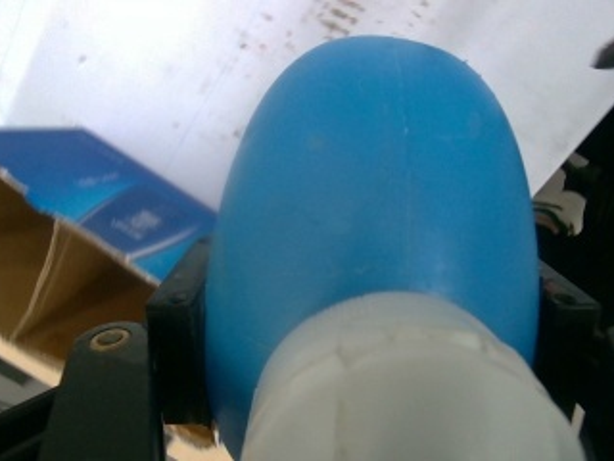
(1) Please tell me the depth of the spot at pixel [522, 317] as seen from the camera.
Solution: 76 millimeters
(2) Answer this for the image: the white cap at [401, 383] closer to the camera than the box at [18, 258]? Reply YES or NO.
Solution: YES
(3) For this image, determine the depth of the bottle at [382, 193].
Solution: 73 millimeters
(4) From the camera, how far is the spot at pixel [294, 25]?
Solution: 361 millimeters
